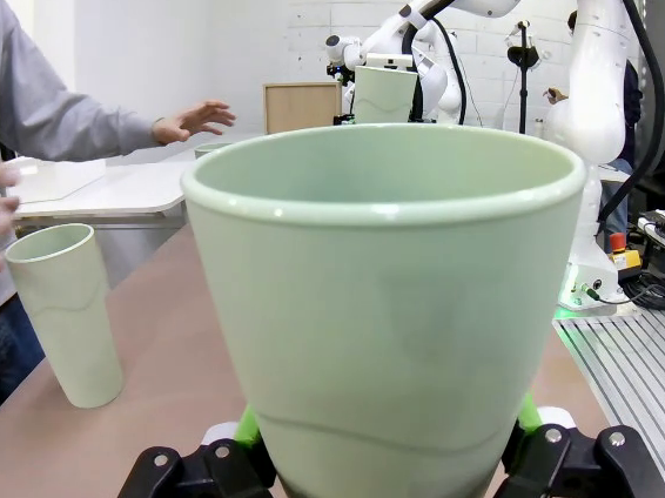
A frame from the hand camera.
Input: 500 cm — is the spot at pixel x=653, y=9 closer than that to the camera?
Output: yes
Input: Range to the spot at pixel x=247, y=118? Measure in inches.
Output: 141.8 in
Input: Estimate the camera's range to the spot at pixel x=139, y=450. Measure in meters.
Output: 0.308 m
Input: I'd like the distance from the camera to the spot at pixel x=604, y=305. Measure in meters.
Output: 0.734 m
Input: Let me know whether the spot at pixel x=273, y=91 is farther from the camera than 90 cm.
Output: yes
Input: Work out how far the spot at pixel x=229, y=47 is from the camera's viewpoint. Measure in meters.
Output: 3.346 m
